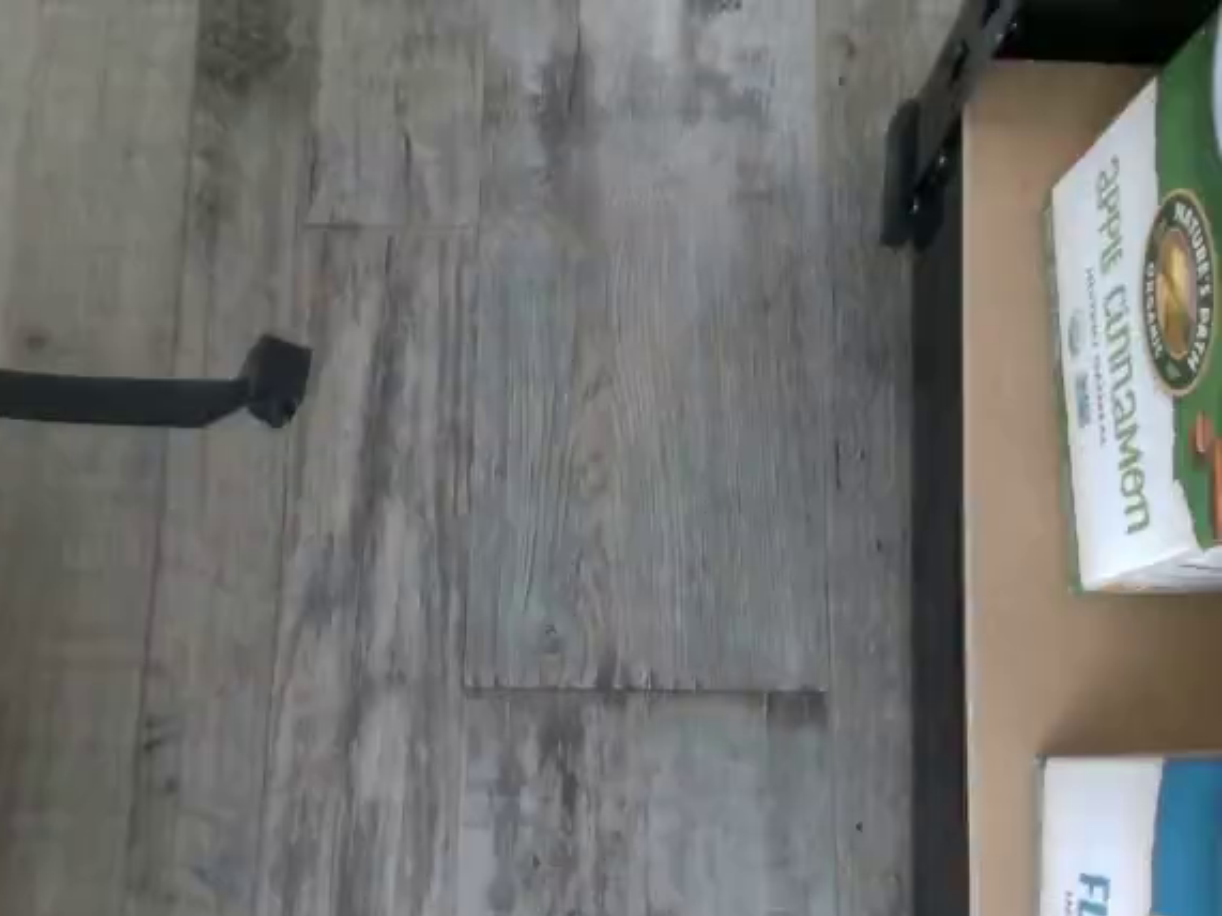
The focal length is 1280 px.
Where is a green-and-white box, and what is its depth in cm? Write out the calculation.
Pixel: (1133, 212)
Opposite edges: (1134, 101), (1134, 587)
Apparent size = 587 - 101 = 486 px
True size ≈ 12.9 cm
Depth = focal length * true size / apparent size = 1280 * 12.9 / 486 = 34.0 cm
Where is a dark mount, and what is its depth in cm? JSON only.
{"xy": [268, 386], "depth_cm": 49.0}
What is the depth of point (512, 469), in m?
0.480
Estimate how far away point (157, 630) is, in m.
0.475
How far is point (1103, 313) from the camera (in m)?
0.358
